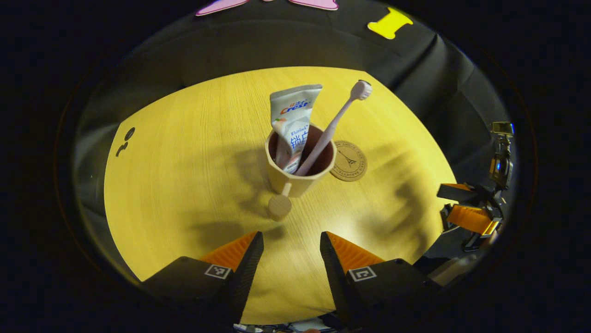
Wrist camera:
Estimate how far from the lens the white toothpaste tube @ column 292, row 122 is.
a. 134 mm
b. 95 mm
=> a. 134 mm
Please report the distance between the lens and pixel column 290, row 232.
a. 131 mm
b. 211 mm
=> b. 211 mm
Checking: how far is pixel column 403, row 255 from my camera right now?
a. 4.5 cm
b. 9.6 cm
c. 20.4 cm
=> c. 20.4 cm
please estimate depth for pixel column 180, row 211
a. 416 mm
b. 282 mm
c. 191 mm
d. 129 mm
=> c. 191 mm
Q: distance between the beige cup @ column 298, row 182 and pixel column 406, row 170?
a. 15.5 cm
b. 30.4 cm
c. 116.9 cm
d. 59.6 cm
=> b. 30.4 cm
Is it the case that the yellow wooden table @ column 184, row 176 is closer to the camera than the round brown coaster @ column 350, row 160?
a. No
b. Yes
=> b. Yes
